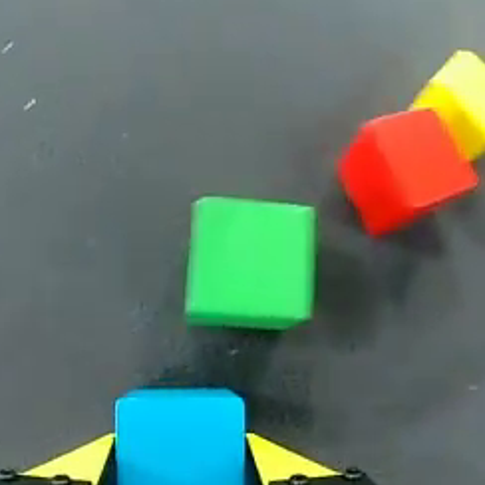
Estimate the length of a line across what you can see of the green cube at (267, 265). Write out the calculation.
Physical size ≈ 3.0 cm
Edge pixels: (189, 260), (314, 269)
Apparent size = √((314 − 189)² + (269 − 260)²) = 125 px
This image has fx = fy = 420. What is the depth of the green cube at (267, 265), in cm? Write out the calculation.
Distance from the camera = focal length × physical size / apparent size = 420 × 3.0 / 125 = 10.1 cm
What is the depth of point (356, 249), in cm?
13.1
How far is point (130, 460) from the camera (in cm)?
8.5
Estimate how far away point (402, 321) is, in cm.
12.7
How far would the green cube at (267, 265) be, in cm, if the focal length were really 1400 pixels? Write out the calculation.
Distance from the camera = focal length × physical size / apparent size = 1400 × 3.0 / 125 = 33.6 cm
